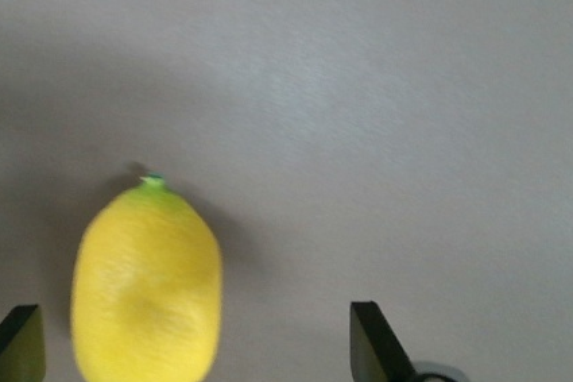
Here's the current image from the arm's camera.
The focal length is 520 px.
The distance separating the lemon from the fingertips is 2.7 centimetres.
